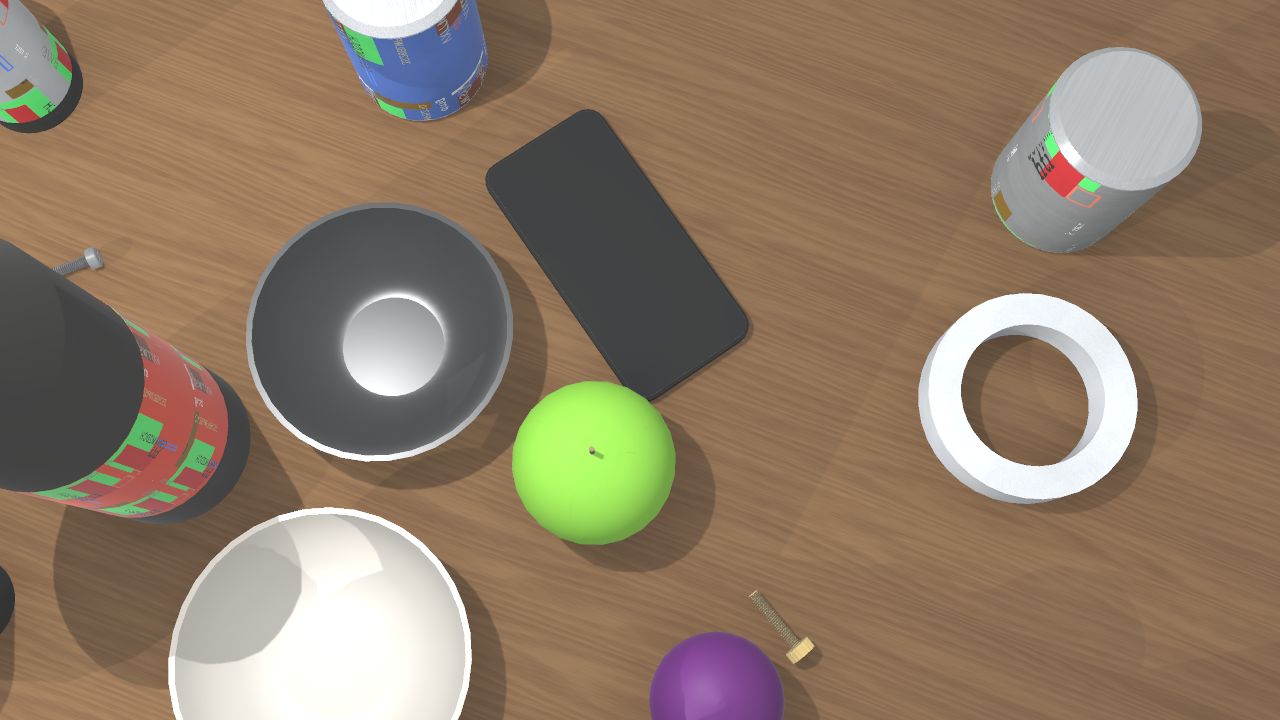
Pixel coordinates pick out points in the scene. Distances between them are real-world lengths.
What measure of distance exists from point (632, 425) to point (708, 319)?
102 millimetres

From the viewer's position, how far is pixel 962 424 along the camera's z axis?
66.8cm

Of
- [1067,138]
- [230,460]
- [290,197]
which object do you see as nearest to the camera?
[1067,138]

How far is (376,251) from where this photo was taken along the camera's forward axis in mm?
692

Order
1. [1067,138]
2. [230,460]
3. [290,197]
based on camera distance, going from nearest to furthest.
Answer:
1. [1067,138]
2. [230,460]
3. [290,197]

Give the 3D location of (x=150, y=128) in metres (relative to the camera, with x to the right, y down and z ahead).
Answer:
(-0.277, -0.131, 0.723)

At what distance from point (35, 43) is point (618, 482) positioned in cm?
38.5

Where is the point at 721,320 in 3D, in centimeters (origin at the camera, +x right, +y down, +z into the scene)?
(4.4, -2.2, 69.4)

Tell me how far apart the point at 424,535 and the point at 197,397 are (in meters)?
0.142

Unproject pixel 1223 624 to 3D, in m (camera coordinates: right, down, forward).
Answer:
(0.307, 0.139, 0.671)

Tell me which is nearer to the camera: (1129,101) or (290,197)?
(1129,101)

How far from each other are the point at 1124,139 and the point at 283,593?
1.566 ft

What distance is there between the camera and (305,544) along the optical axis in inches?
25.75

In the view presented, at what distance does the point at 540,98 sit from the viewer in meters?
0.729

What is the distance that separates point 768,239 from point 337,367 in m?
0.247

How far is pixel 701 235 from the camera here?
0.713 meters

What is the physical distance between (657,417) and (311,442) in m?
0.174

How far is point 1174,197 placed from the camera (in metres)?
0.721

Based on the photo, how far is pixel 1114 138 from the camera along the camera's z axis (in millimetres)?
611

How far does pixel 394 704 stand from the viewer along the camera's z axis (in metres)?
0.653

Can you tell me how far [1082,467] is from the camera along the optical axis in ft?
2.177

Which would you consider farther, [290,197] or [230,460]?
[290,197]

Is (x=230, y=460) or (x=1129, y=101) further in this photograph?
(x=230, y=460)
